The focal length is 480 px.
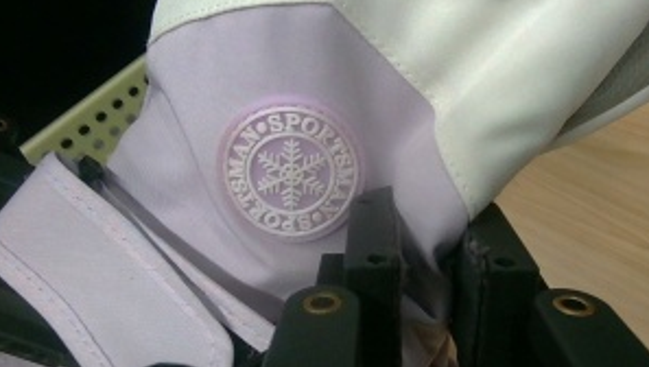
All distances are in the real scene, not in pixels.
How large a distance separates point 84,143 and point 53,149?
0.83 inches

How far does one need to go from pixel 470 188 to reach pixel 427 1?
0.034 metres

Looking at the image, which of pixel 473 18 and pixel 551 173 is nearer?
pixel 473 18

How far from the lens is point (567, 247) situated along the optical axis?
27.5 centimetres

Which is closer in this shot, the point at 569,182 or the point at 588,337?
the point at 588,337

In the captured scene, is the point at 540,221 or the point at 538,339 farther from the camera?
the point at 540,221

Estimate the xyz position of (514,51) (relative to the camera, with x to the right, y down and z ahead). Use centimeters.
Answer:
(3.3, -2.3, 8.0)

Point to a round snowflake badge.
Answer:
(287,173)

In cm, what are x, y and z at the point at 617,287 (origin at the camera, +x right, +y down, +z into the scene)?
(16.7, 5.9, 25.2)

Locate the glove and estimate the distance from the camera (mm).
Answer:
[370, 38], 85 mm

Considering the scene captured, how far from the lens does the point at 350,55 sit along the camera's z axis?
0.085 metres

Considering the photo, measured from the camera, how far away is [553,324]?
6.2 centimetres

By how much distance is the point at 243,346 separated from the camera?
94 millimetres

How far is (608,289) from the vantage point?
25.3 cm

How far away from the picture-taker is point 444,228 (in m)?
0.087

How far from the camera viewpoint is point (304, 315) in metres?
0.067

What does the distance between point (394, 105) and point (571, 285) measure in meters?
0.229

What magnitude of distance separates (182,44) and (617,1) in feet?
0.247

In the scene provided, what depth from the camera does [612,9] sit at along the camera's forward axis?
0.249ft
